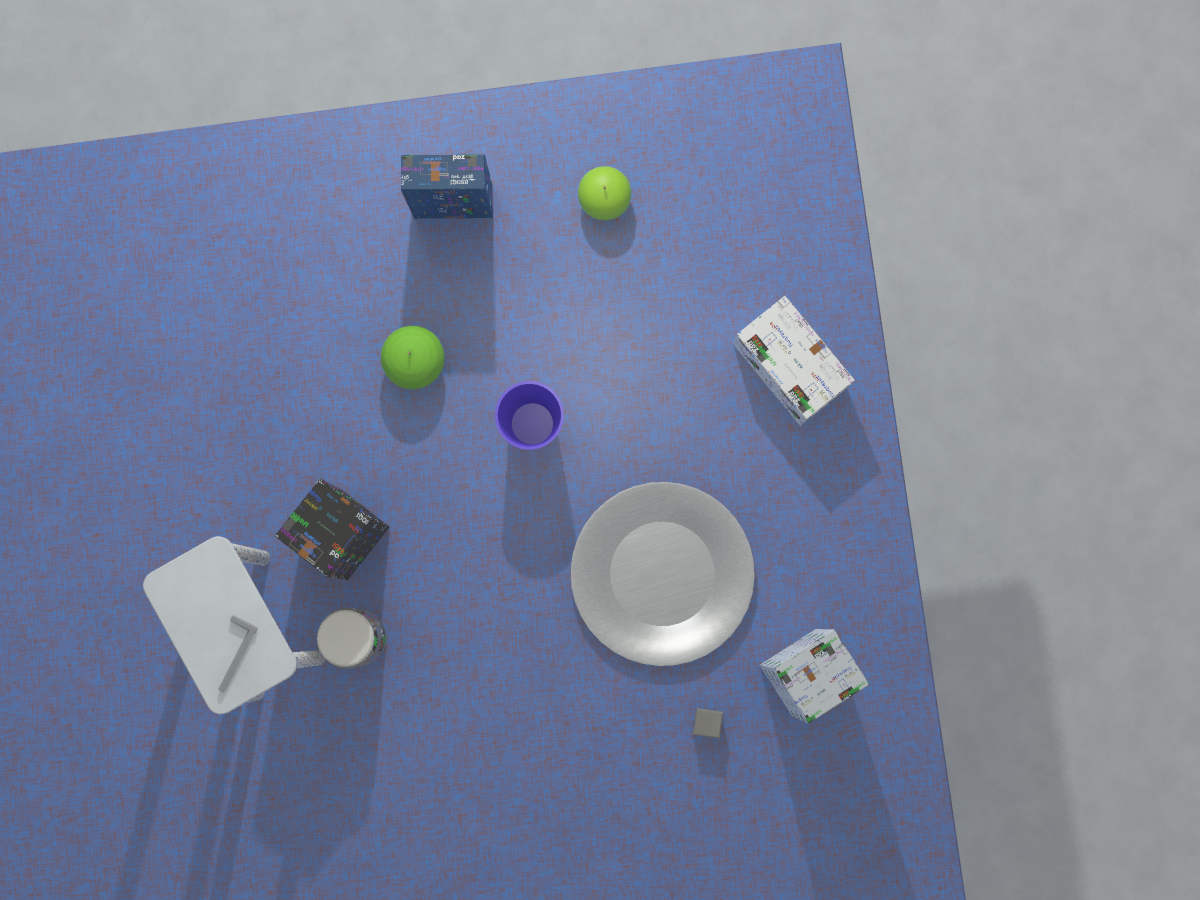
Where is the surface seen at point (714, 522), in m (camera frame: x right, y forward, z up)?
(0.131, 2.404, -0.083)

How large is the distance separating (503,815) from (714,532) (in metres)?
0.402

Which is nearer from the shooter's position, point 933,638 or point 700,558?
point 700,558

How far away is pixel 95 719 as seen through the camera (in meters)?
2.397

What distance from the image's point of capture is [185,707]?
2398 millimetres

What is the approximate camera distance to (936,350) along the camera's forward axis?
3349 millimetres

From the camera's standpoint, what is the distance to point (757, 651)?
2.403 metres

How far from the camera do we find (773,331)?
2.355 m

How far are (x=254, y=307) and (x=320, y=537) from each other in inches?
13.95

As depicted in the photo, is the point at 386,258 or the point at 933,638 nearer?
the point at 386,258

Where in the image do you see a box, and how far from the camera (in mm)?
(792, 360), 2352 mm

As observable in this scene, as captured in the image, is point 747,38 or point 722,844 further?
point 747,38

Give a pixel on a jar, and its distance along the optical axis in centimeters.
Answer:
[351, 638], 228.7 centimeters

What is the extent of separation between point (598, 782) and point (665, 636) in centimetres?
18.3

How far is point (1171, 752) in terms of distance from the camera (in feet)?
10.809

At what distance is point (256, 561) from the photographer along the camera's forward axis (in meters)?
2.334

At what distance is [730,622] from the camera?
94.17 inches

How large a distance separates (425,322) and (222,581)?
439 mm

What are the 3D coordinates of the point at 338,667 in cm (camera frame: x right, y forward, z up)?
(-28.7, 230.4, -23.9)
